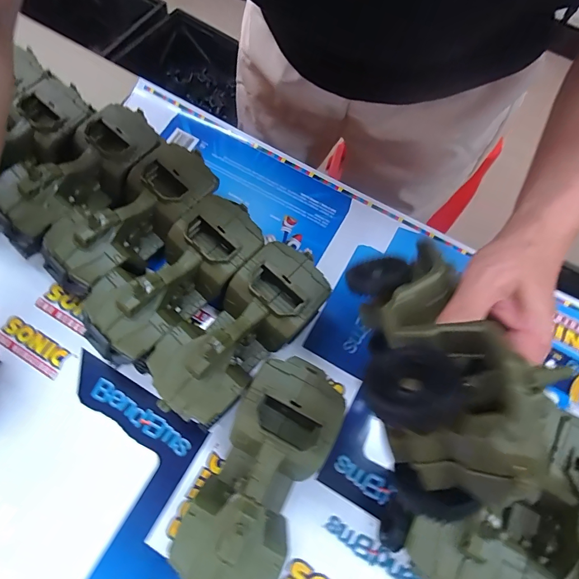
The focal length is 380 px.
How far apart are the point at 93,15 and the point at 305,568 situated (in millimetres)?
1627

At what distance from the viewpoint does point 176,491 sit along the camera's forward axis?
328 mm

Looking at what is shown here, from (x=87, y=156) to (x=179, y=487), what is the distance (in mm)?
337

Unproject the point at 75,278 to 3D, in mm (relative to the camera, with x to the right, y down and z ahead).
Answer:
(-196, -10, 320)

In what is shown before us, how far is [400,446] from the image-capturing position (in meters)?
0.19

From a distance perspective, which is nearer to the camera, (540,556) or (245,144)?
(540,556)

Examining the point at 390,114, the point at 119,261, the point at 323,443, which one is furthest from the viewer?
the point at 390,114

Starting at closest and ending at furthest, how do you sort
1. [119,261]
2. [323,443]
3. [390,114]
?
[323,443]
[119,261]
[390,114]

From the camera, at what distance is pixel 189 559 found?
25.9 cm

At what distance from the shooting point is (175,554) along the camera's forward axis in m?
0.26

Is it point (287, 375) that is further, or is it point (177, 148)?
point (177, 148)

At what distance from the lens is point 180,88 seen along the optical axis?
1.09 metres

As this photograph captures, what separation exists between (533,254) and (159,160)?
329mm

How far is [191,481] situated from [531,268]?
31.1 cm

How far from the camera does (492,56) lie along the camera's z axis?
0.41m

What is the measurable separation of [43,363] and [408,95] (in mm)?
490

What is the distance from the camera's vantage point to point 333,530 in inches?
13.40

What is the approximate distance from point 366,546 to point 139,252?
0.35 metres

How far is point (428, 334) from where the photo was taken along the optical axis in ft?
0.67

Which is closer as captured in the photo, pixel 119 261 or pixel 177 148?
pixel 119 261

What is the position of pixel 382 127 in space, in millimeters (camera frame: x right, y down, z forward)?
(113, -205, 488)

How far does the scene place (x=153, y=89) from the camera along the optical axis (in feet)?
1.55

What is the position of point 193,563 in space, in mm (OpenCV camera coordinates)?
(-69, 192, 259)
